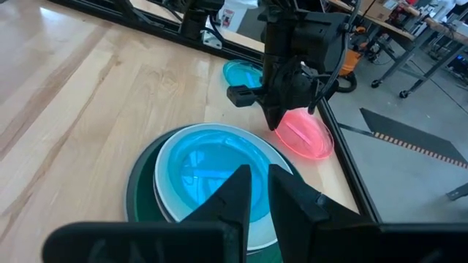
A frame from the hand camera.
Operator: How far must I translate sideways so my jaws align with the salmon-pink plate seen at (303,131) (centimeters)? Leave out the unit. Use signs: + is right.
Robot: 14.0
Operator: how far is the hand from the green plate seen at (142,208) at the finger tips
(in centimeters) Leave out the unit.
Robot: 19.2
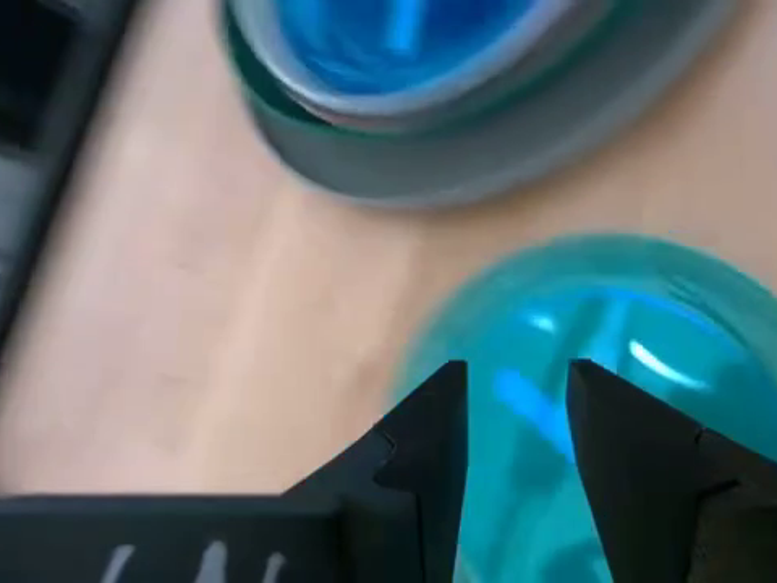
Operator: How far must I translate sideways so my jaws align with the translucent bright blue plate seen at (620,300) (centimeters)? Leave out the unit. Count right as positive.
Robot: 4.5
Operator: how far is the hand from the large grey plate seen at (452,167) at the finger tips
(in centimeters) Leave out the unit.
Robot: 12.2
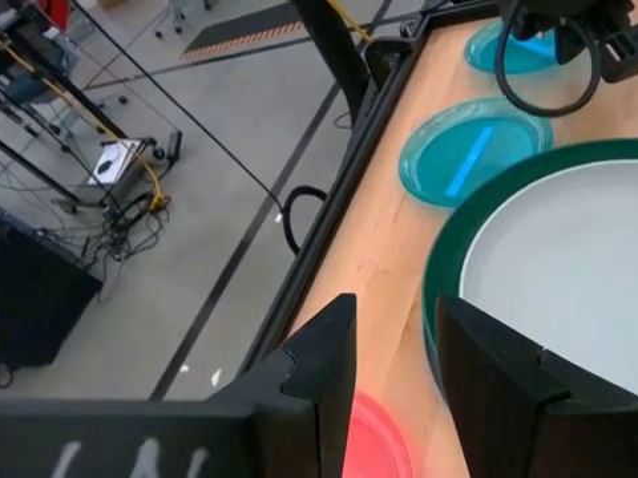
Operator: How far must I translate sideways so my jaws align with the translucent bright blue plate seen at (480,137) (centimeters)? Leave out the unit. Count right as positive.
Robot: 11.7
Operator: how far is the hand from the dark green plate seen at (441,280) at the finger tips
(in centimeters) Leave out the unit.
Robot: 23.1
